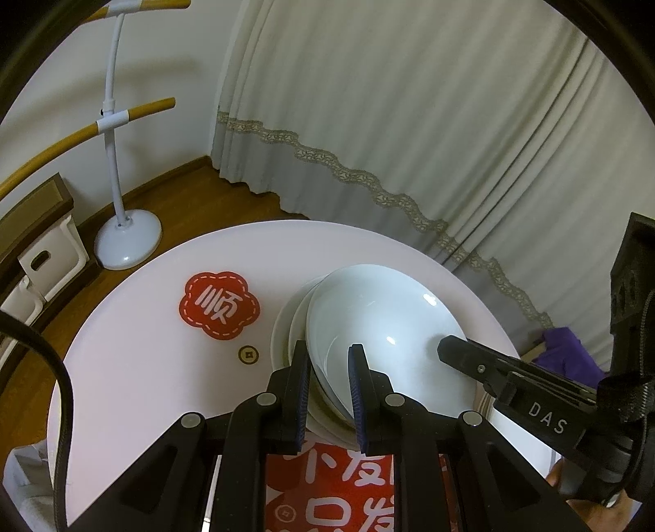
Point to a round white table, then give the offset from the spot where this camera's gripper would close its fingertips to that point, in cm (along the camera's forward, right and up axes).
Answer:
(135, 368), offset (6.4, -18.2, -5.1)

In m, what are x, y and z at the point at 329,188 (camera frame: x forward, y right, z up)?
(1.279, 0.029, 0.461)

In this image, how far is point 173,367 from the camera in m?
0.214

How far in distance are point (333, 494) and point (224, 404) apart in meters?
0.143

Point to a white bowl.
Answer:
(376, 319)

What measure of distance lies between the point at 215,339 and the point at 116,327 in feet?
0.368

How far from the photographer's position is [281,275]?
32.7 centimetres

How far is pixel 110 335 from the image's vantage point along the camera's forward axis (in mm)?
198

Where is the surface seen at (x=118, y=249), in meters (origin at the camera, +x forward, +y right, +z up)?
(1.041, -1.062, 0.156)

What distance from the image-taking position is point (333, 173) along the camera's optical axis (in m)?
1.222

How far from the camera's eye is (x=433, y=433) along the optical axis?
6.1 cm

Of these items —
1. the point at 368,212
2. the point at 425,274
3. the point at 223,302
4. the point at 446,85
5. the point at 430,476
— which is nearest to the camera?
the point at 430,476

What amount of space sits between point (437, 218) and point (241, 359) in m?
1.017

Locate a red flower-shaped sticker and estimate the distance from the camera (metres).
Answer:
[219,305], 0.270 metres

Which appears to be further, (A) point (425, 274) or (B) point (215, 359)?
(A) point (425, 274)

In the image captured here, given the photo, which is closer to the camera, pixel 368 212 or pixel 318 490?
pixel 318 490

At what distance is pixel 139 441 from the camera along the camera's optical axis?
0.160m

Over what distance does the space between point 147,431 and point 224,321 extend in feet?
0.475

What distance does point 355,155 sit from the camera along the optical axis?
1099mm

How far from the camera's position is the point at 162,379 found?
0.661ft
